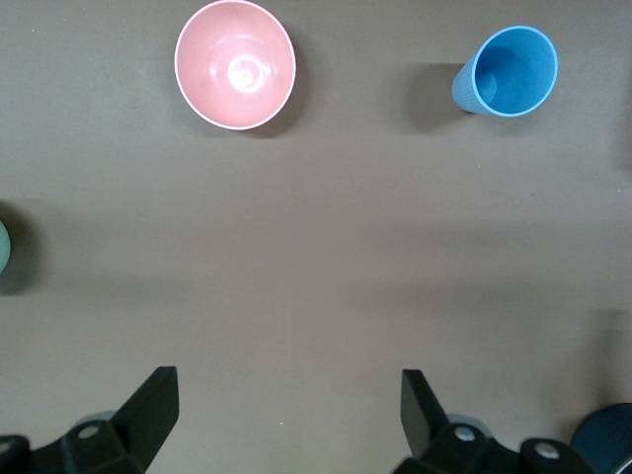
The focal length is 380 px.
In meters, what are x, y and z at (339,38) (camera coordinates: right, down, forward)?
(0.025, -0.243, 0.461)

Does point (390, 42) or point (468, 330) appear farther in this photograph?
point (468, 330)

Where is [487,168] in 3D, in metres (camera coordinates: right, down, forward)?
(0.219, -0.091, 0.493)

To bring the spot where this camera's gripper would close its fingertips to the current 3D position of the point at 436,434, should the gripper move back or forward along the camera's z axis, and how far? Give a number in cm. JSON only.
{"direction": "back", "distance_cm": 5.6}

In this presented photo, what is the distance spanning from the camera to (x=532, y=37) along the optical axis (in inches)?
14.52

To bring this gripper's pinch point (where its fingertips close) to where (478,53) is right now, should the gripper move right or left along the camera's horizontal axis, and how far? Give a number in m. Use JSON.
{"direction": "right", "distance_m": 0.167}

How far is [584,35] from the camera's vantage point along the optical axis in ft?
1.491

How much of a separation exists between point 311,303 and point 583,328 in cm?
39.0

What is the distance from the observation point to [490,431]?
58.5 centimetres

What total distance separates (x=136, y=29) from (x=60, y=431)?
24.05 inches

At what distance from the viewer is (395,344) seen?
554 mm

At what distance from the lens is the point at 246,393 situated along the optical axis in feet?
1.899

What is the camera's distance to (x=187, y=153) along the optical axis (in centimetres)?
49.7

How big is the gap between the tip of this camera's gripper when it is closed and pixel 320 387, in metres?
0.442

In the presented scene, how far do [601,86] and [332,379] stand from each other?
527 millimetres

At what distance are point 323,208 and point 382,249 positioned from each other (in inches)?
3.86

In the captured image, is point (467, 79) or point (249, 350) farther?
point (249, 350)

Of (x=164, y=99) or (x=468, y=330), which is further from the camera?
(x=468, y=330)

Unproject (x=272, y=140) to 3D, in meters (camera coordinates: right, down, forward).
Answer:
(-0.060, -0.126, 0.491)

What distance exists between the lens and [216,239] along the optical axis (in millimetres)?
523

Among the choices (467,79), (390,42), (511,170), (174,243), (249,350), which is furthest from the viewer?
(249,350)

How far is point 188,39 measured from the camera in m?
0.422

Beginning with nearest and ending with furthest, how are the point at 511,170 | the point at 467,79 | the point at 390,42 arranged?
1. the point at 467,79
2. the point at 390,42
3. the point at 511,170

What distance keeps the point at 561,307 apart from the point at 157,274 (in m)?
0.572

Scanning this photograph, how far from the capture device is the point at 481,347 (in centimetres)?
55.2

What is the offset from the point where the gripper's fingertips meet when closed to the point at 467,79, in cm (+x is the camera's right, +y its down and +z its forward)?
(16.6, -22.6, 23.2)

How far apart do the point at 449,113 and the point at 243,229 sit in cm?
30.7
